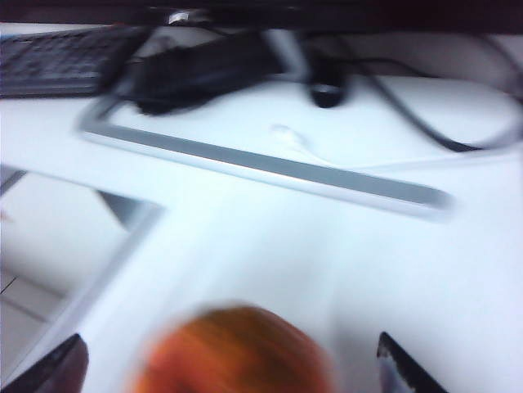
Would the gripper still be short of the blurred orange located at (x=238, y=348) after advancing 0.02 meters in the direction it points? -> nope
